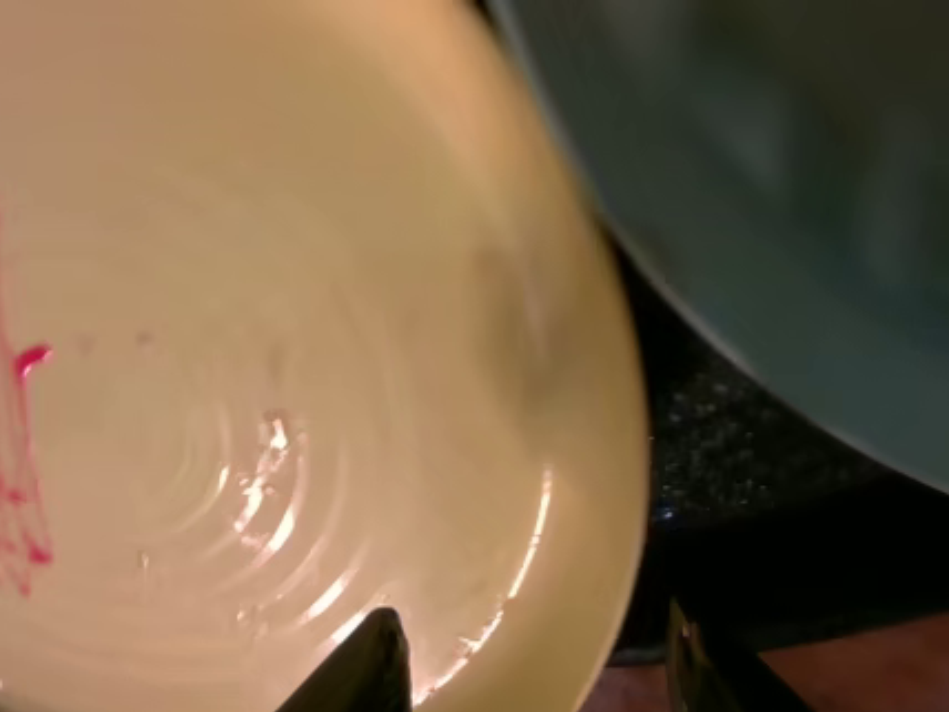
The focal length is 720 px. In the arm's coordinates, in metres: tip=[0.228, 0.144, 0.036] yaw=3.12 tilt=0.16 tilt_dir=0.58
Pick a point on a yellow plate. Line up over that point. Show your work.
Yellow plate: pixel (238, 422)
Going straight down, the gripper lands at: (543, 500)
Offset right in the image ≈ -0.055 m
Offset up in the image ≈ 0.010 m
Image right, in the arm's axes = (cos(yaw), sin(yaw)) = (cos(3.12), sin(3.12)) = (-1.000, 0.022)
Image up, in the arm's axes = (-sin(yaw), cos(yaw)) = (-0.022, -1.000)
Move = offset right · image right + offset up · image up = -0.055 · (-1.000, 0.022) + 0.010 · (-0.022, -1.000) = (0.055, -0.011) m
New position = tip + move = (0.228, 0.144) + (0.055, -0.011) = (0.283, 0.133) m
Distance to move = √(0.055² + (-0.011)²) = 0.056 m
Lined up before moving (within 0.02 m)? 0.056 ≥ 0.02, so no
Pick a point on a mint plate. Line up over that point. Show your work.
Mint plate: pixel (923, 267)
Going straight down, the gripper lands at: (543, 500)
Offset right in the image ≈ 0.053 m
Offset up in the image ≈ 0.043 m
Image right, in the arm's axes = (cos(yaw), sin(yaw)) = (cos(3.12), sin(3.12)) = (-1.000, 0.022)
Image up, in the arm's axes = (-sin(yaw), cos(yaw)) = (-0.022, -1.000)
Move = offset right · image right + offset up · image up = 0.053 · (-1.000, 0.022) + 0.043 · (-0.022, -1.000) = (-0.054, -0.042) m
New position = tip + move = (0.228, 0.144) + (-0.054, -0.042) = (0.174, 0.102) m
Distance to move = √((-0.054)² + (-0.042)²) = 0.068 m
Lined up before moving (within 0.02 m)? 0.068 ≥ 0.02, so no
